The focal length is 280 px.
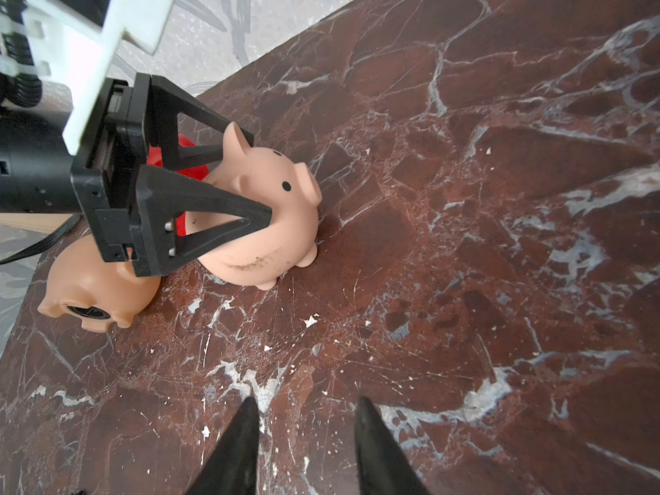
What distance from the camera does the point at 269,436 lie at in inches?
8.98

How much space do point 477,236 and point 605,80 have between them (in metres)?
0.136

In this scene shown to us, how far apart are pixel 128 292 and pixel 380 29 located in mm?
410

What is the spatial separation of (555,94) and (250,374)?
33.1cm

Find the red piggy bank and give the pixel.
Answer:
(193, 172)

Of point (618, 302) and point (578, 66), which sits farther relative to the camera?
point (578, 66)

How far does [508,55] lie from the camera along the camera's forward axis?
0.259 m

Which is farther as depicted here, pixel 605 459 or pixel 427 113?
pixel 427 113

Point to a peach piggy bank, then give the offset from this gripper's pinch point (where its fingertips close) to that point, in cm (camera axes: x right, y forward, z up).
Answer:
(272, 223), offset (-3.4, 10.8, 6.8)

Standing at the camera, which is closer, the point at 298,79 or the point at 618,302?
the point at 618,302

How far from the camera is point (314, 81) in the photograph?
360 mm

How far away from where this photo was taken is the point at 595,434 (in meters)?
0.162

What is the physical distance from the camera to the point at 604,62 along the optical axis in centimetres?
22.5

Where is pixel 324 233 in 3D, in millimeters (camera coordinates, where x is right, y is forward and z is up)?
(-7, 275, 12)

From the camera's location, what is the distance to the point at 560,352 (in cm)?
17.8

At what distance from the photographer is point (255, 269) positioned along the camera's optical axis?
0.726 feet

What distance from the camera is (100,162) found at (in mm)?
131

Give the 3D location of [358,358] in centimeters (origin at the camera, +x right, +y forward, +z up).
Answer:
(2.1, 22.2, -8.2)

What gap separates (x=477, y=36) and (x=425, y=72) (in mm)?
51
